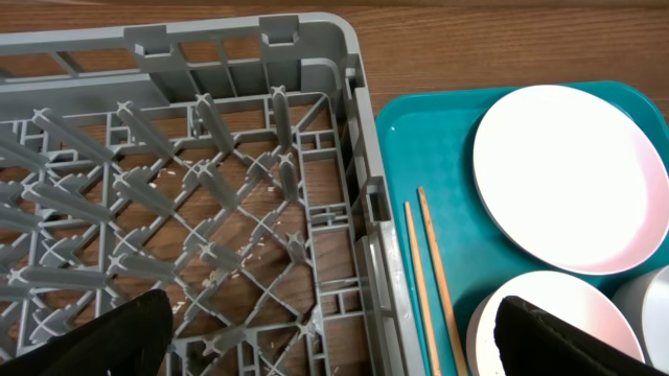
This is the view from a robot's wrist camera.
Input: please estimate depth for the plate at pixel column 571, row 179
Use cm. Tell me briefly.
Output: 32.7 centimetres, roughly.
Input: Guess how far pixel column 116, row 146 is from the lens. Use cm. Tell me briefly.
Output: 29.9 centimetres from the camera.
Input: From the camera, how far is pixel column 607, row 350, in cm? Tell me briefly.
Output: Roughly 6.4 centimetres from the viewpoint.
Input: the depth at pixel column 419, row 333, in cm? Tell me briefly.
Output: About 27.3 centimetres.
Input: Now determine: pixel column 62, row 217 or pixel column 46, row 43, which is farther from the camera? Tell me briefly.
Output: The farther one is pixel column 62, row 217.
